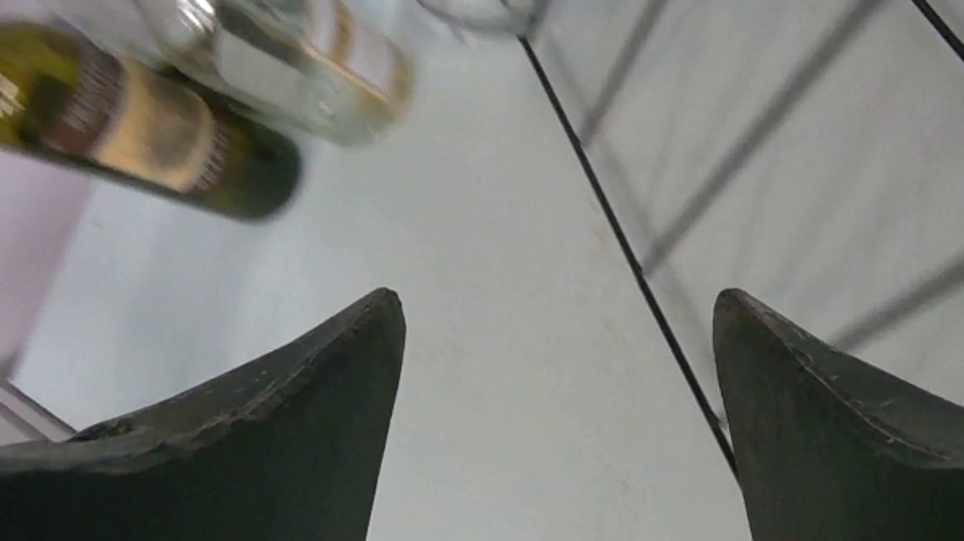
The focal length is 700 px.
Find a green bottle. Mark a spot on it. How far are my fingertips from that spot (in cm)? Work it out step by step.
Where the fingertips would meet: at (554, 305), depth: about 14.9 cm
Green bottle: at (59, 102), depth: about 36.3 cm
Ahead = object depth - fingertip depth = 36.3 - 14.9 = 21.4 cm
Right of the fingertips: about -26.2 cm
Down from the fingertips: about -8.0 cm
Straight-line distance = sqrt(ahead^2 + right^2 + down^2) = sqrt(21.4^2 + (-26.2)^2 + (-8.0)^2) = 34.8 cm
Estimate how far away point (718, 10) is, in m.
0.41
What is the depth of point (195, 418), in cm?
8.1
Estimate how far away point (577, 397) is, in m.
0.39
